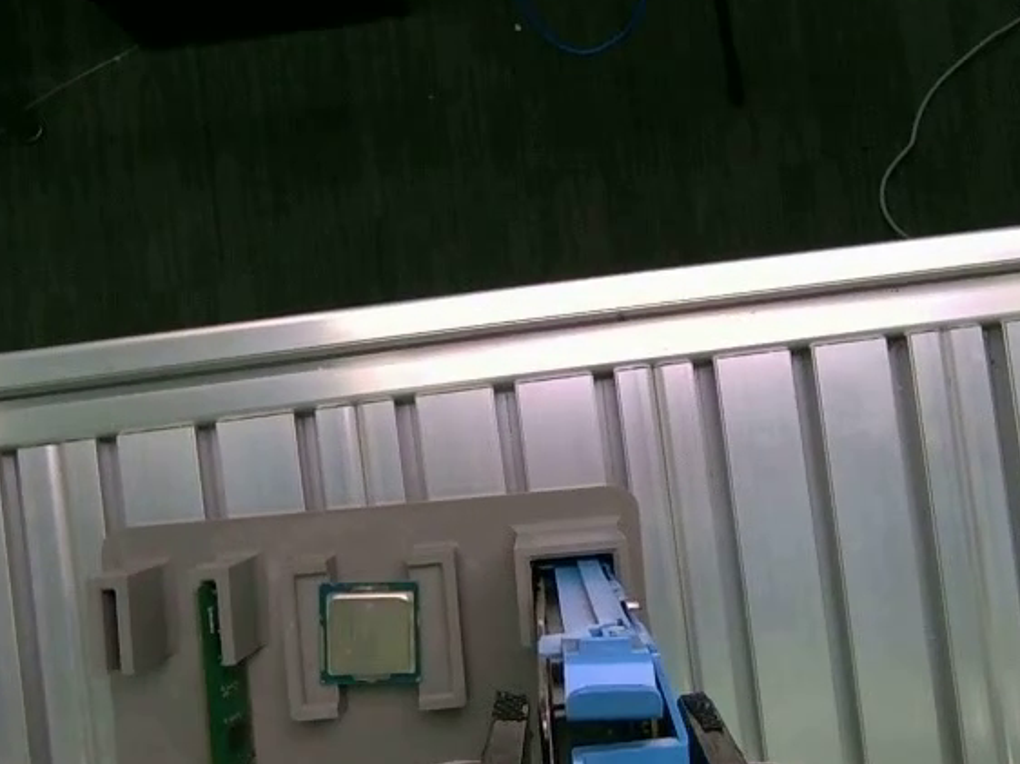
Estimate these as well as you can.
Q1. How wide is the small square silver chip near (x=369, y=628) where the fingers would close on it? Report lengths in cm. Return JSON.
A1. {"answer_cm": 3.6}

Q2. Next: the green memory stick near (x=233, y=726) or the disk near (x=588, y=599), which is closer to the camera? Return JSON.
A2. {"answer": "disk"}

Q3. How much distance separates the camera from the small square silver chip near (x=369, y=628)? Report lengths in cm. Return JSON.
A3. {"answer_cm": 25.8}

